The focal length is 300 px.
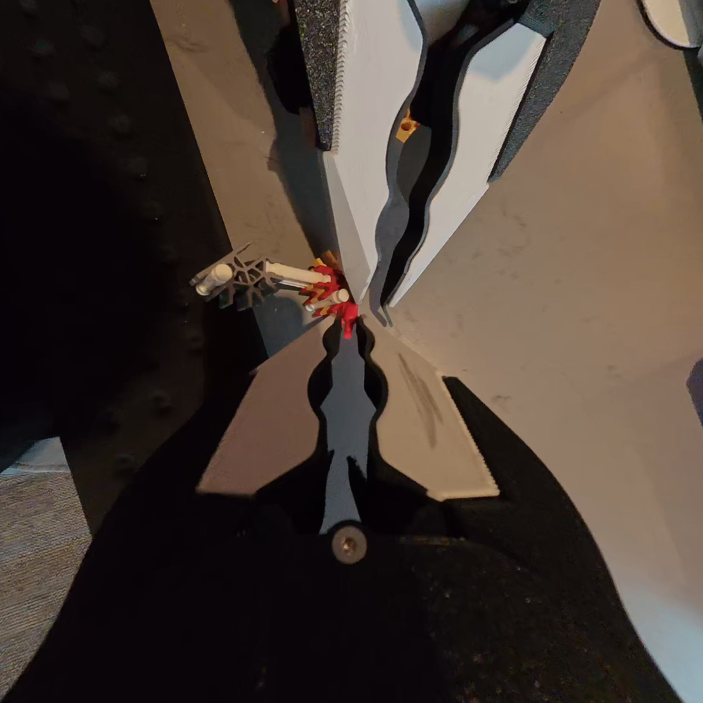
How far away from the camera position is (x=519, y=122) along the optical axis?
106 millimetres

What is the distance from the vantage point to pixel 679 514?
18.5 centimetres

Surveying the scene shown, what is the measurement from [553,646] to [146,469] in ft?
0.259

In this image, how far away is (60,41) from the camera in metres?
0.142

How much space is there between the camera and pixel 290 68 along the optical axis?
101 millimetres

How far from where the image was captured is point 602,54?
0.640 feet

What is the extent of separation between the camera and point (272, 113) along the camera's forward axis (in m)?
0.173

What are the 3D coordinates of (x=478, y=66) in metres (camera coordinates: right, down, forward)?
(0.039, -0.088, 0.094)

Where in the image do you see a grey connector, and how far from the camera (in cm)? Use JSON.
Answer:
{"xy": [244, 280], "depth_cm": 12.5}

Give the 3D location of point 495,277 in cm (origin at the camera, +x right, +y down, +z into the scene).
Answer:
(8.6, -4.5, 18.2)

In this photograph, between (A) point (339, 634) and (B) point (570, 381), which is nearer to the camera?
(A) point (339, 634)

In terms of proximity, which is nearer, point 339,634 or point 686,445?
point 339,634

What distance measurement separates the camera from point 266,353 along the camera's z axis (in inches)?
6.40

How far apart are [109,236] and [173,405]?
0.276 feet

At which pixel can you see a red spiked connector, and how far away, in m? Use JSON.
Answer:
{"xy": [335, 286], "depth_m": 0.144}

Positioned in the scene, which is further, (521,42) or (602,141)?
(602,141)

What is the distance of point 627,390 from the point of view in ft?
0.610

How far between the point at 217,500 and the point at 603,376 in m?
0.219

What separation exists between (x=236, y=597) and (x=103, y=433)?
0.133 m
